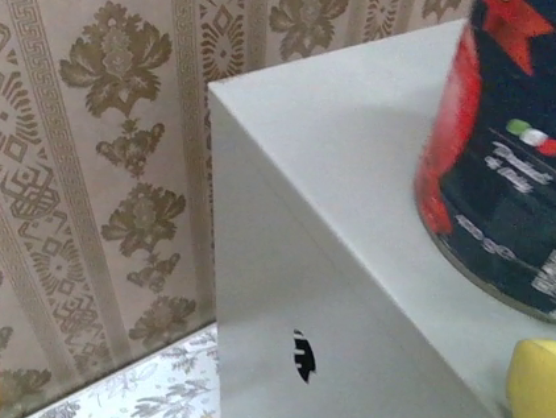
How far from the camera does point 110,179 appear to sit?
1.137ft

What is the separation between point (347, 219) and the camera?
0.442 feet

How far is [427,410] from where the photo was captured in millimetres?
121

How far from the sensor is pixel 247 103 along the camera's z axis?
169 mm

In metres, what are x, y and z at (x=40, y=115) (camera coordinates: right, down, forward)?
(-0.139, -0.055, 0.287)

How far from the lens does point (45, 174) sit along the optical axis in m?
0.314

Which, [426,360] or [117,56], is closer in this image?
[426,360]

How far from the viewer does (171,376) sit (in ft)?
1.540

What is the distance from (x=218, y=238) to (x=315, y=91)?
0.272ft

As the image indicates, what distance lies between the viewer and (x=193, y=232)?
0.431 metres

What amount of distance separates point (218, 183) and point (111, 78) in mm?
142

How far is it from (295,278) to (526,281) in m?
0.070

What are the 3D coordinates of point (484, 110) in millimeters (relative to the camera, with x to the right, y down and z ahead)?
(40, -19, 102)

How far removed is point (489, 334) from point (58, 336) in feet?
1.264

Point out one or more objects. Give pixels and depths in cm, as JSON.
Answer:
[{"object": "blue tin", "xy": [554, 129], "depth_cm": 9.1}]

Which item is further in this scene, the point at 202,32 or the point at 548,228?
the point at 202,32

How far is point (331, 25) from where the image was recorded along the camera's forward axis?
375 millimetres

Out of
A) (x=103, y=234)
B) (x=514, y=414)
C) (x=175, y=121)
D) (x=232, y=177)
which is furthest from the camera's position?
(x=103, y=234)
